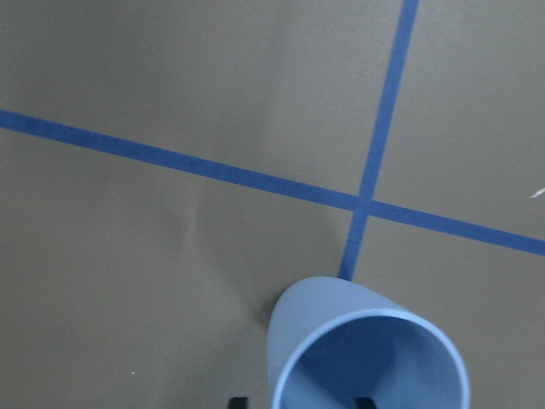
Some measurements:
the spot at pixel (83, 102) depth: 228 mm
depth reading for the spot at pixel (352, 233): 253 mm
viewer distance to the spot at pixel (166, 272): 241 mm
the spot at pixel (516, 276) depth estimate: 268 mm
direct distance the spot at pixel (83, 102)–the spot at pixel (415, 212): 213 mm
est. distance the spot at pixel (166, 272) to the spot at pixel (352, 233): 119 mm
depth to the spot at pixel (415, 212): 257 mm
